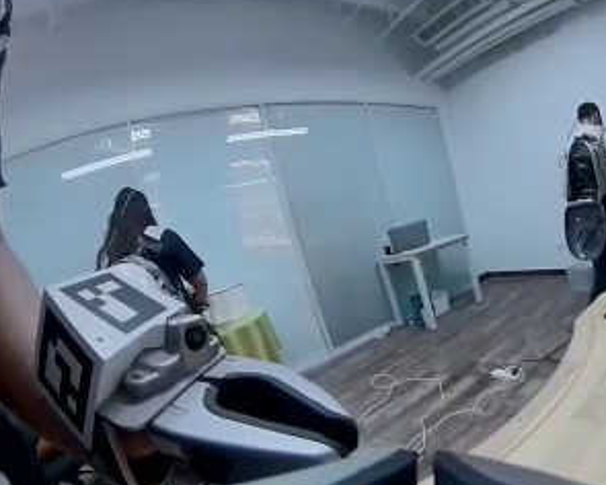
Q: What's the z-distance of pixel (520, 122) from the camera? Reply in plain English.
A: Measured from the camera, pixel (520, 122) is 290.2 centimetres away.
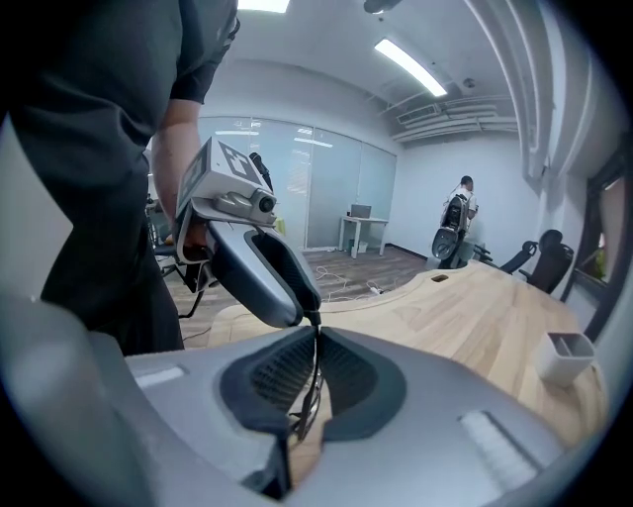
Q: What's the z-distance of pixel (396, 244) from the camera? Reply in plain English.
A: Measured from the camera, pixel (396, 244) is 373.4 centimetres away.
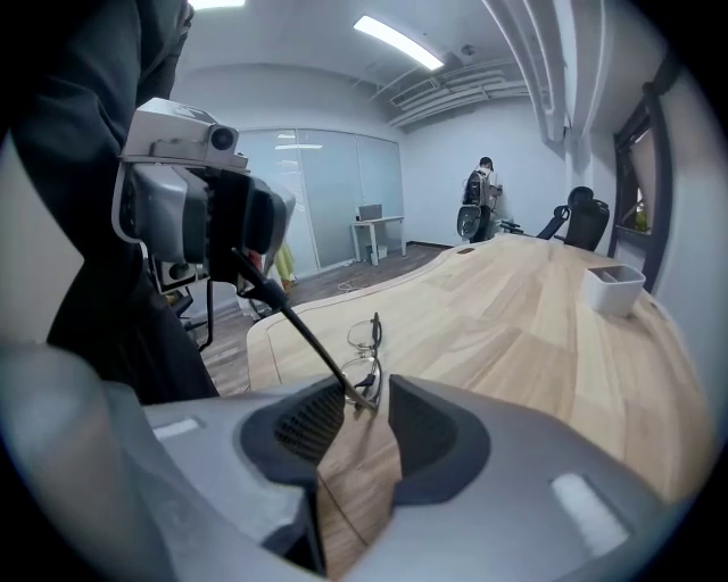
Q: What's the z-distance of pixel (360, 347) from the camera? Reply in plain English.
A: Measured from the camera, pixel (360, 347) is 22.2 centimetres away.
